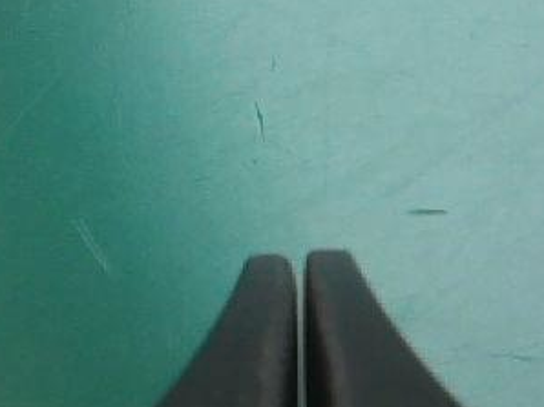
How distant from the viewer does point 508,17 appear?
0.244 meters

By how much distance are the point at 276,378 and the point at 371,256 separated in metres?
0.143

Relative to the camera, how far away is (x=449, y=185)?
23.3 cm

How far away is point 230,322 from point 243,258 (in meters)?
0.133

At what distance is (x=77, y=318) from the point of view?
0.231 metres

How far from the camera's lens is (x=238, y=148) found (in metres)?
0.240

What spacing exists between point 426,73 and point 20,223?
0.374 feet

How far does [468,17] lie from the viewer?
0.803 ft

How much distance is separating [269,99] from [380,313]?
14.8 centimetres

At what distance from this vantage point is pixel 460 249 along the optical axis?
0.228 metres

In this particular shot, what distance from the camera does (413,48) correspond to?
0.244 metres

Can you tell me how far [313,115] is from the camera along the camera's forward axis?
241 millimetres

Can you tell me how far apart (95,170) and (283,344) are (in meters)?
0.156

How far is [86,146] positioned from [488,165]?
0.106 metres

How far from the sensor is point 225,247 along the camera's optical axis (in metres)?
0.233

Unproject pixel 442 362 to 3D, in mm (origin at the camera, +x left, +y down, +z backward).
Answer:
(-41, 37, -222)

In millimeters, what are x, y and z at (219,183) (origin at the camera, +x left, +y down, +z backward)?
(14, -5, -238)

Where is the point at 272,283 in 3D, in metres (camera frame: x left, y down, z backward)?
(0.000, 0.009, -0.107)
